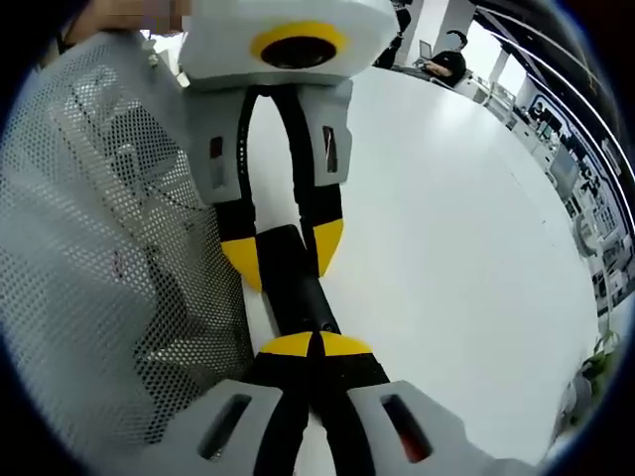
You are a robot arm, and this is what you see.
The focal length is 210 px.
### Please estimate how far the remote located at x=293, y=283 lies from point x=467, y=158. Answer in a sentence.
I get 38.9 centimetres.

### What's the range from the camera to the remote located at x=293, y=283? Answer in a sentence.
The camera is 14.3 centimetres from the remote located at x=293, y=283.

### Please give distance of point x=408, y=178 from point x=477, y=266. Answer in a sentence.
I'd say 13.7 centimetres.

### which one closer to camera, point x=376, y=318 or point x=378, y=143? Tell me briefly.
Looks like point x=376, y=318.

